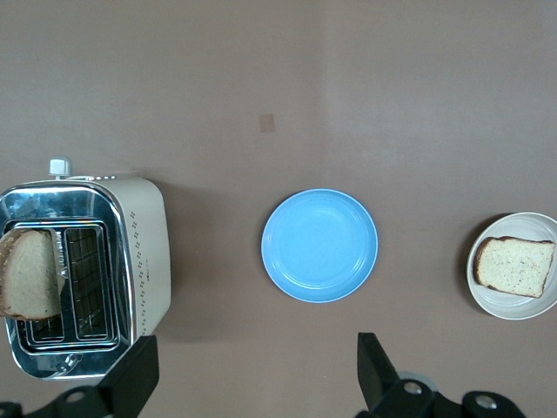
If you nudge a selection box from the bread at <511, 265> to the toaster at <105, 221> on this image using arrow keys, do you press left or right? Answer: left
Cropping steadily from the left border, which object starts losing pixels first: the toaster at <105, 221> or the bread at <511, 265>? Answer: the toaster
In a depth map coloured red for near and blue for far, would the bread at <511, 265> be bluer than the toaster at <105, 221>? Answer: yes
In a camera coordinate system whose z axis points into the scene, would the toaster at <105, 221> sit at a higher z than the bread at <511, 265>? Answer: no
